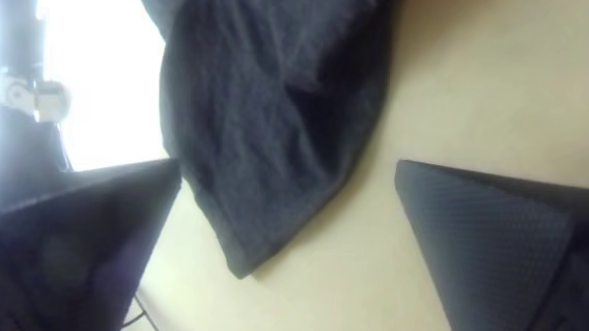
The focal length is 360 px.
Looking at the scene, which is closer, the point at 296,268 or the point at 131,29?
the point at 296,268

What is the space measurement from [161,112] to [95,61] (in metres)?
0.24

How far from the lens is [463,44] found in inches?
4.87

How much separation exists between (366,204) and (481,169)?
0.06 metres

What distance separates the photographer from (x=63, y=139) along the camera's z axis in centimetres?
60.6

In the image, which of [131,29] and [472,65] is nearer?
[472,65]

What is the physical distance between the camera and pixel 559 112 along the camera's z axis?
10.5cm

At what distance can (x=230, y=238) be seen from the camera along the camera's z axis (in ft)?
0.80

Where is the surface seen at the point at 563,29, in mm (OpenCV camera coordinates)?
(99, -42, 96)

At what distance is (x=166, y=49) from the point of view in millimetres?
231

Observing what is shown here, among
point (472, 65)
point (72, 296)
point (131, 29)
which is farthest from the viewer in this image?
point (131, 29)

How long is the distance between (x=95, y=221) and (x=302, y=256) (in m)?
0.15

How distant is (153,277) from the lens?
0.37 m

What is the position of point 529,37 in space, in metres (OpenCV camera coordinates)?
(0.088, -0.042, 0.105)

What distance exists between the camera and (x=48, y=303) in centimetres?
5.4

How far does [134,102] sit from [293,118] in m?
0.22

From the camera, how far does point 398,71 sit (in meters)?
0.15

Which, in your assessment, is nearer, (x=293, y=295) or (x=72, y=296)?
(x=72, y=296)

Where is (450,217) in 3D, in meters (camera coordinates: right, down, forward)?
(0.037, 0.014, 0.081)

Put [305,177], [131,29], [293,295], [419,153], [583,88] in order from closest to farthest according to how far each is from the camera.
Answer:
1. [583,88]
2. [419,153]
3. [305,177]
4. [293,295]
5. [131,29]

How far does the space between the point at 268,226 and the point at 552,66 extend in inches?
6.82

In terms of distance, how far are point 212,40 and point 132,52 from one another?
0.15 m

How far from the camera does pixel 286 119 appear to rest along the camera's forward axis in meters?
0.19
